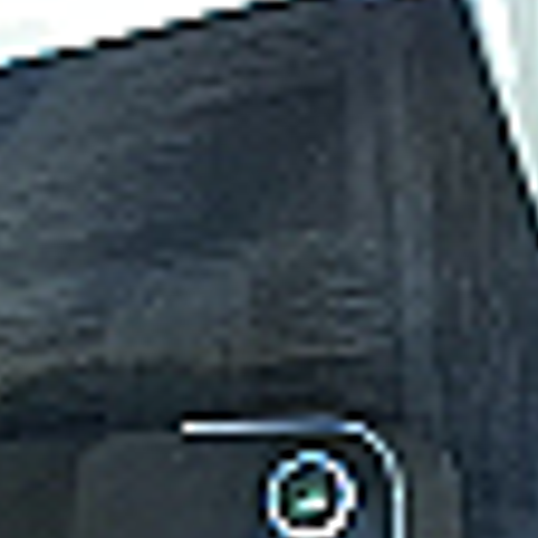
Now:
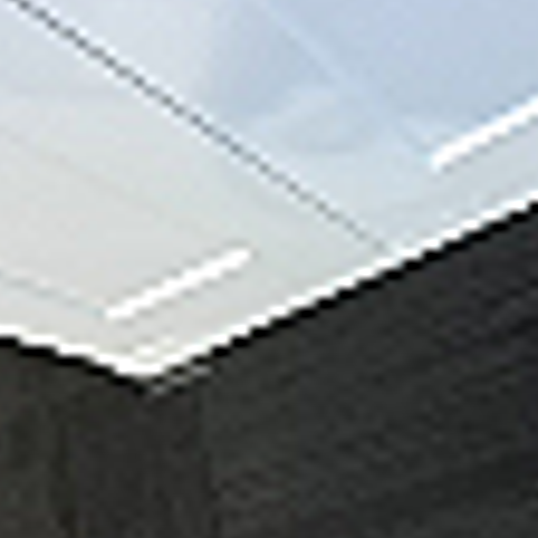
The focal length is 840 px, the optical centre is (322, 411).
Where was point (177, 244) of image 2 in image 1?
out of view
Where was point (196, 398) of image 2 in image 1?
out of view
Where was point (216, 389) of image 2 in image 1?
out of view
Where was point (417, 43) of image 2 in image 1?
out of view
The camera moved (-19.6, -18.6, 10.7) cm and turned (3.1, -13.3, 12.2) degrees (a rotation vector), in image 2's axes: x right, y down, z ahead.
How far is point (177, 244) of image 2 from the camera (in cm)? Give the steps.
Same point in image 1: out of view, so can't triangulate
Depth by eye ≈ 83.0 cm
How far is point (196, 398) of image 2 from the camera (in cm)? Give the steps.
Same point in image 1: out of view, so can't triangulate
Depth by eye ≈ 111.4 cm
